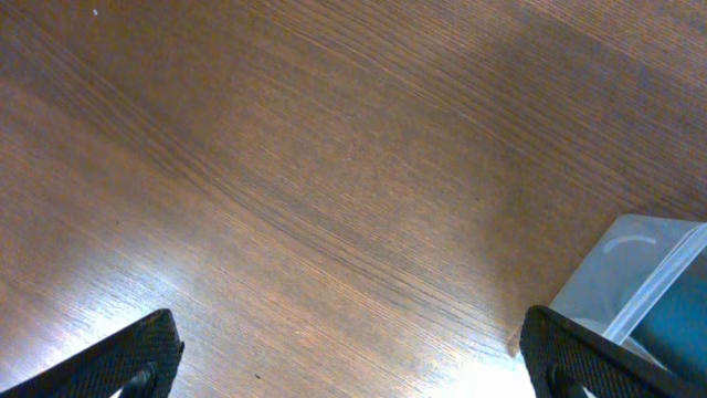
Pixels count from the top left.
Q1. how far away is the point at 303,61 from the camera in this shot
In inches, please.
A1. Roughly 13 in.

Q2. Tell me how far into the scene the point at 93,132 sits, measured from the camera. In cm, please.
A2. Roughly 35 cm.

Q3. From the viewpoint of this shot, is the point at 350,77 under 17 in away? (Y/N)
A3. Y.

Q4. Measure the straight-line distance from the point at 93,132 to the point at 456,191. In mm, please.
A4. Roughly 356 mm.

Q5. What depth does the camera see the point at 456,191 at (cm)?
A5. Roughly 31 cm.

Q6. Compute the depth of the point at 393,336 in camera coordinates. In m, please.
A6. Roughly 0.33 m.

